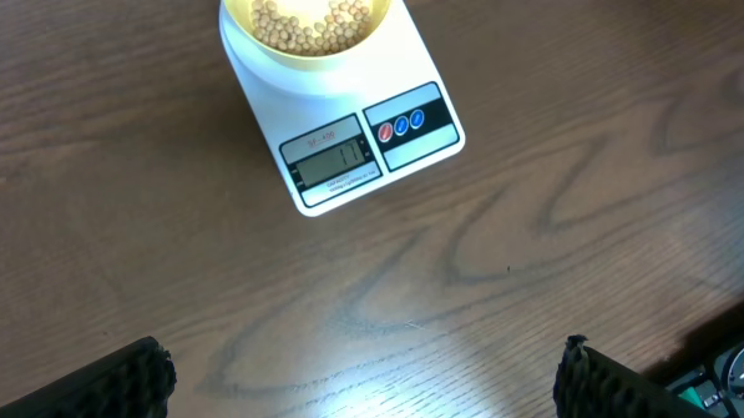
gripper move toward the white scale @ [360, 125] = 6 mm to the left, 1 mm up and 257 mm forward
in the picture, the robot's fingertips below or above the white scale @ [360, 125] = below
